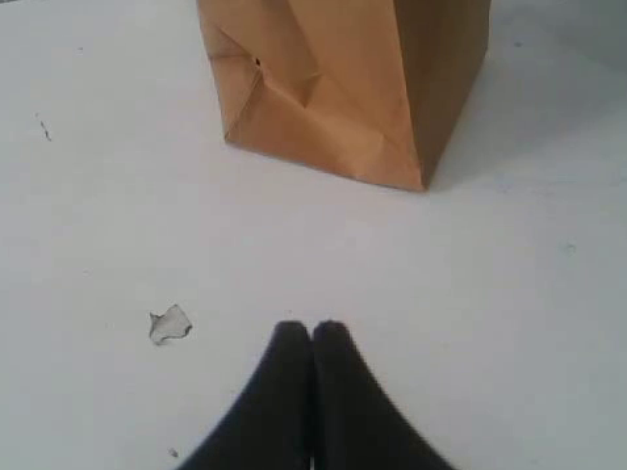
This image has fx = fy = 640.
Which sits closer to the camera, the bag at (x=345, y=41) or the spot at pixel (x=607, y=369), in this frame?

The spot at pixel (x=607, y=369) is closer to the camera.

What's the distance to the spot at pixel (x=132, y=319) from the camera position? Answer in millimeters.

Close to 322mm.

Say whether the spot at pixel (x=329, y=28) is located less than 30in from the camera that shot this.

yes

